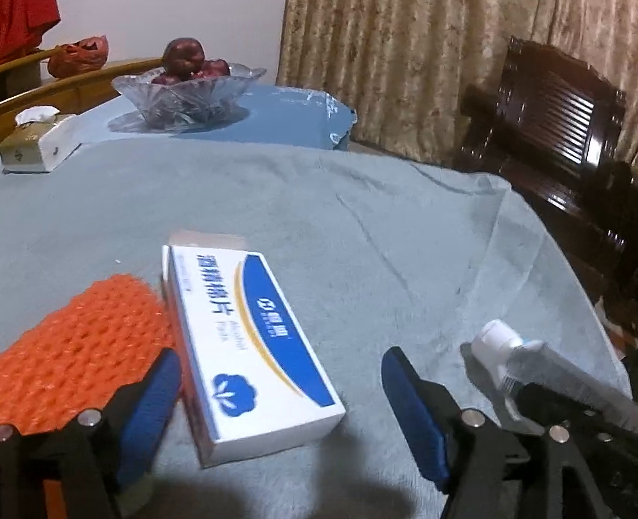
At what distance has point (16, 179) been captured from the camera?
0.301 meters

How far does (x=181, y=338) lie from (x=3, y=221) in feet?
1.009

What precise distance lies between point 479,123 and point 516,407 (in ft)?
4.012

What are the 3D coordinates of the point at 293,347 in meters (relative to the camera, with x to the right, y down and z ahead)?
(-0.010, 0.037, 0.135)

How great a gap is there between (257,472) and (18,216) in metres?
0.346

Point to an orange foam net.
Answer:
(65,363)

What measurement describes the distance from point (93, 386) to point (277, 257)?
0.157 m

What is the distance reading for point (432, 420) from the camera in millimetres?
76

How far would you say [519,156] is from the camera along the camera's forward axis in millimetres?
1384

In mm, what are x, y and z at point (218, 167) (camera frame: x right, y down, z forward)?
(-105, -99, 329)

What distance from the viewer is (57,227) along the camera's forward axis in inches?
9.11

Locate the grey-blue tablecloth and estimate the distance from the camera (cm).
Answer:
(225,198), 29.3 cm

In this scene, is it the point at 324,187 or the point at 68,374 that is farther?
the point at 324,187

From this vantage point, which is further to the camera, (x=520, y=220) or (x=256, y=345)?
(x=520, y=220)

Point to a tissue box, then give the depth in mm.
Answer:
[36, 141], 289 mm

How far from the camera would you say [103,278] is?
0.638 feet

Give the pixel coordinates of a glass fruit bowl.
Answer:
(188, 91)

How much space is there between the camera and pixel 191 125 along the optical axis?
472 mm

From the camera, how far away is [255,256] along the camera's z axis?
17.7 cm

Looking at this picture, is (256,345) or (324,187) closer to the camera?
(256,345)

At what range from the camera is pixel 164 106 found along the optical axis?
0.427m
